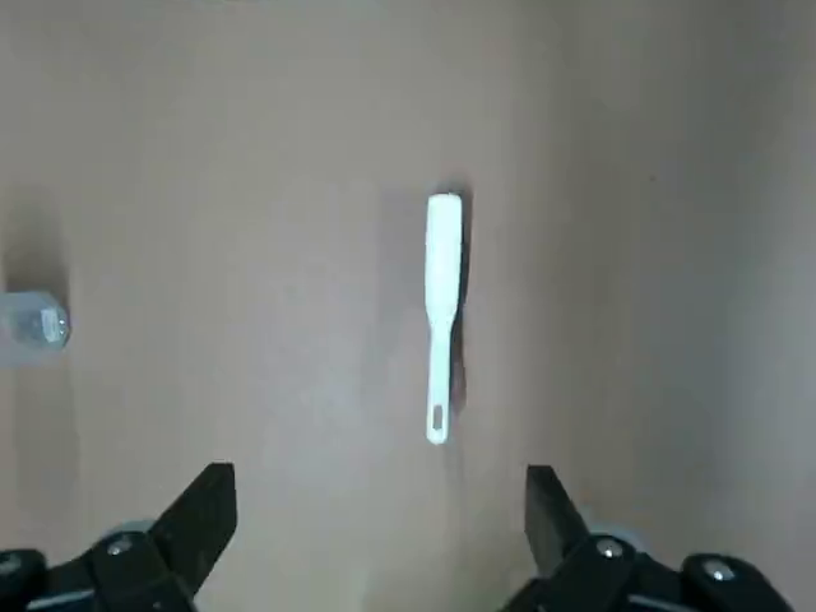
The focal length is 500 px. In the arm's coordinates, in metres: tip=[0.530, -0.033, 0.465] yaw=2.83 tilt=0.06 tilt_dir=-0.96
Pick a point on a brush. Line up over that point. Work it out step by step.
Brush: pixel (440, 313)
Going straight down, the gripper lands at: (428, 320)
Offset right in the image ~ 0.015 m
Offset up in the image ~ 0.014 m
Image right, in the arm's axes = (cos(yaw), sin(yaw)) = (cos(2.83), sin(2.83)) = (-0.952, 0.307)
Image up, in the arm's axes = (-sin(yaw), cos(yaw)) = (-0.307, -0.952)
Move = offset right * image right + offset up * image up = 0.015 * (-0.952, 0.307) + 0.014 * (-0.307, -0.952) = (-0.019, -0.009) m
Goal = tip + move = (0.530, -0.033) + (-0.019, -0.009) = (0.511, -0.042) m
Distance to move = sqrt((-0.019)**2 + (-0.009)**2) = 0.021 m
Lined up before moving (within 0.02 m)? 0.021 >= 0.02, so no
